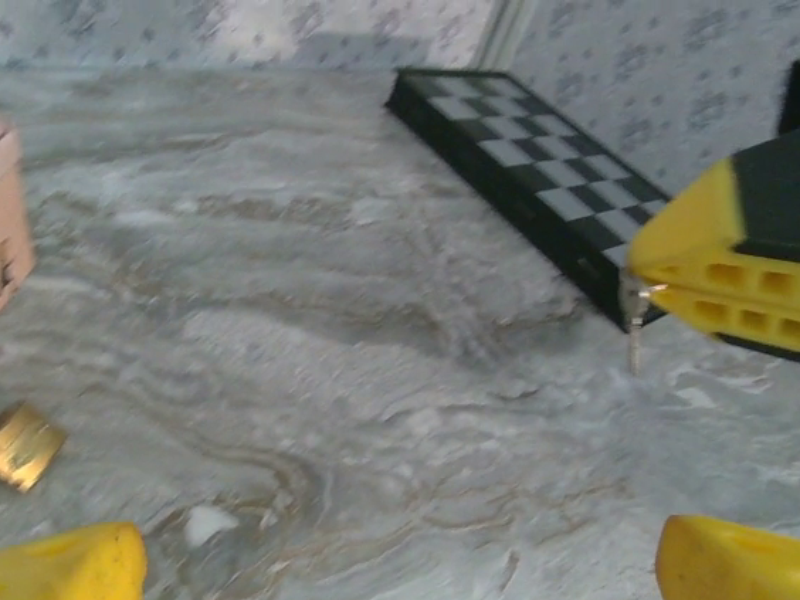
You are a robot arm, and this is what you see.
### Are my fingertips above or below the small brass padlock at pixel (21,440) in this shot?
below

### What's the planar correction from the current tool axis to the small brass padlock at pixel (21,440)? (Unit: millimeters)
left by 155 millimeters / down by 64 millimeters

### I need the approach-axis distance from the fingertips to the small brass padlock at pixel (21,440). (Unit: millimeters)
around 118 millimeters

